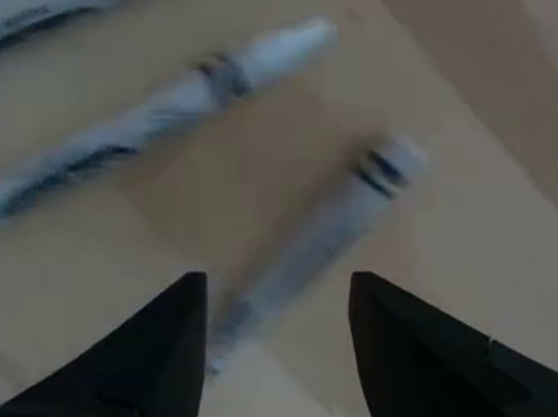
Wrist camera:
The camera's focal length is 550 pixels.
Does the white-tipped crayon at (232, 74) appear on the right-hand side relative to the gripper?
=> no
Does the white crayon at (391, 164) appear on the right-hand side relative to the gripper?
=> yes
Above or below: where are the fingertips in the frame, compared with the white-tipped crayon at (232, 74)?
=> below
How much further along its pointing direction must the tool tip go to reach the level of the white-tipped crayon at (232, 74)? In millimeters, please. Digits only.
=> 14
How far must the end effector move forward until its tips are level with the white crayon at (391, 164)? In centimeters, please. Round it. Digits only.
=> 2
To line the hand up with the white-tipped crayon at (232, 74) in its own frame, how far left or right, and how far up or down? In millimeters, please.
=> left by 11 and up by 40
